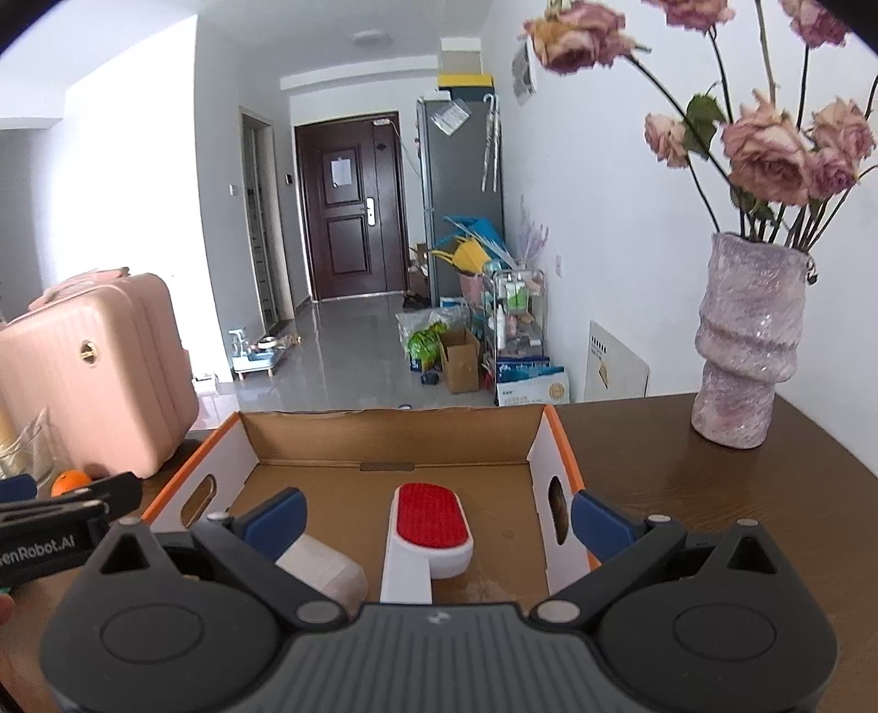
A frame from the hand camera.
If this photo were mirrored left to right, would the flower vase end up on the left half? Answer: Yes
Suppose two grippers wait at opposite side edges of the image. Which one, left or right, has the longer reach to the flower vase? Answer: Left
